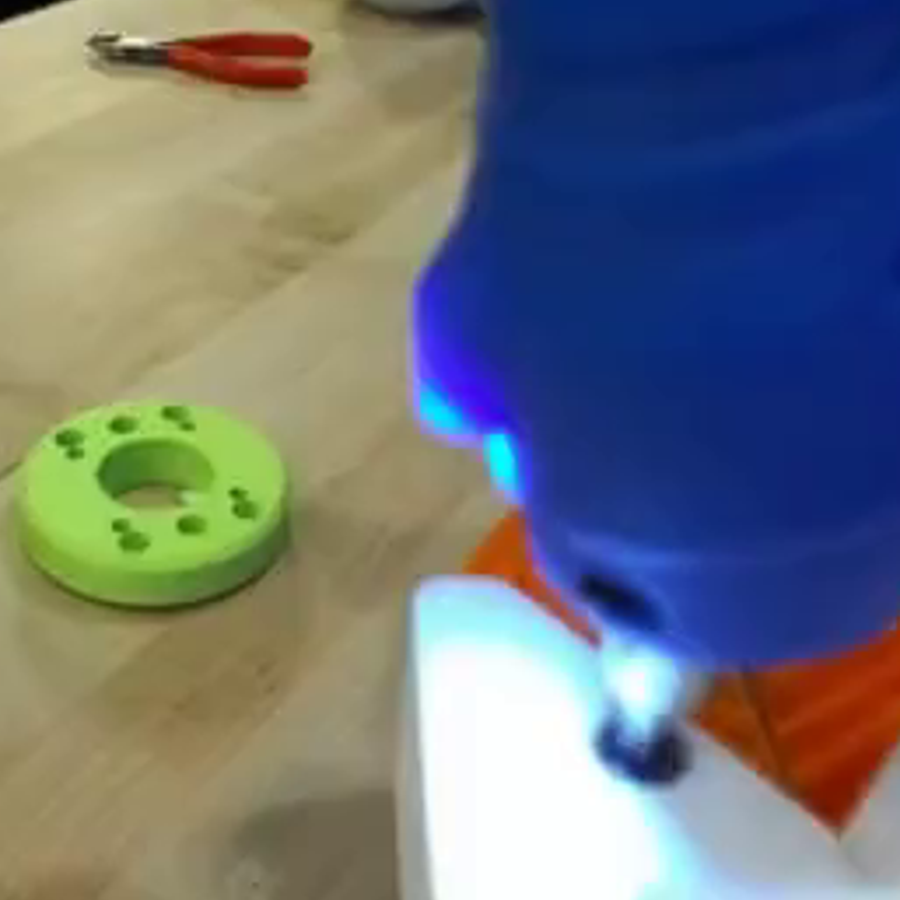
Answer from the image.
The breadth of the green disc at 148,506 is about 3.3 inches.
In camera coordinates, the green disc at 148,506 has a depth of 17.0 inches.
